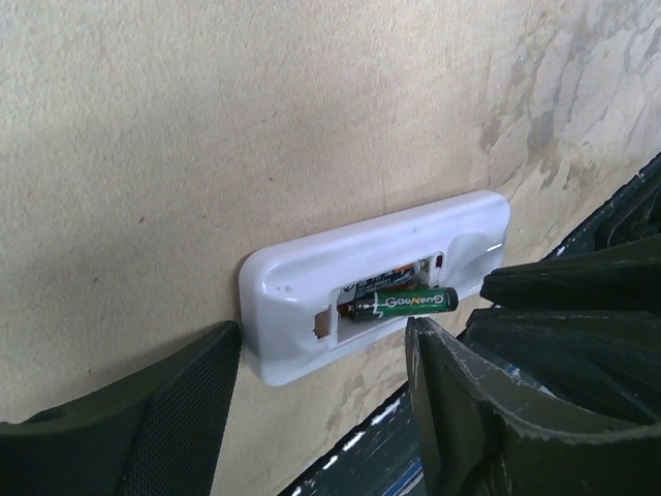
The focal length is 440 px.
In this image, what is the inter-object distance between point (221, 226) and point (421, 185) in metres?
0.09

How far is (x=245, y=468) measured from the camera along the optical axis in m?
0.18

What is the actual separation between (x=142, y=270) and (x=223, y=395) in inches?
1.69

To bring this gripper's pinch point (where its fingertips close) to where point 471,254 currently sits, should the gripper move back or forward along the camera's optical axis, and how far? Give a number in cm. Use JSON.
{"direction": "forward", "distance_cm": 3.8}

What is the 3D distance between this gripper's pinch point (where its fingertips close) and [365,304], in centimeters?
1.6

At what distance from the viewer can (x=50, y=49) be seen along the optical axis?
99 mm

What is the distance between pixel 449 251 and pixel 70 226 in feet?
0.42

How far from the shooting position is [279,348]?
143 millimetres

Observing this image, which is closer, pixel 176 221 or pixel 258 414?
pixel 176 221

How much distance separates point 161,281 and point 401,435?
16.6 centimetres

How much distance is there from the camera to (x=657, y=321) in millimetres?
118

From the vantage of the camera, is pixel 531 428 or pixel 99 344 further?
pixel 99 344

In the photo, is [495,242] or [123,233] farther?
[495,242]

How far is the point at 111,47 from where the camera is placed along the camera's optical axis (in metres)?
0.10

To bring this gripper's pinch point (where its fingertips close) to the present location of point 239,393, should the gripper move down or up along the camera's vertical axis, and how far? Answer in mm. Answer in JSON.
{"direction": "down", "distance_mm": 28}

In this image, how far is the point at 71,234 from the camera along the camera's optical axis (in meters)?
0.11

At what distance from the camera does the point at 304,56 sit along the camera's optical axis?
5.29 inches

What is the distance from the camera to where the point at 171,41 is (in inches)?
4.41

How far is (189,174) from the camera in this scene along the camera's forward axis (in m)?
0.13

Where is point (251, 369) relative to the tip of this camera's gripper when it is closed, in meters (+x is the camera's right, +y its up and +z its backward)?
(-0.026, -0.016, -0.006)

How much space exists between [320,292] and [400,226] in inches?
1.57

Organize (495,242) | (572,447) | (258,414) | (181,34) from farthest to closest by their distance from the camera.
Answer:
(495,242) → (258,414) → (181,34) → (572,447)

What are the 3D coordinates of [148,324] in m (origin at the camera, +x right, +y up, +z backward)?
(-0.054, -0.023, -0.133)

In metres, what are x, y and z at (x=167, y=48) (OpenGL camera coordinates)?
(-0.040, 0.050, -0.112)

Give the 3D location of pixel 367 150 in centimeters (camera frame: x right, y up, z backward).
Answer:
(1.3, 3.5, -16.1)

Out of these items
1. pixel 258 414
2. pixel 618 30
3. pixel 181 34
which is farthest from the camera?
pixel 618 30
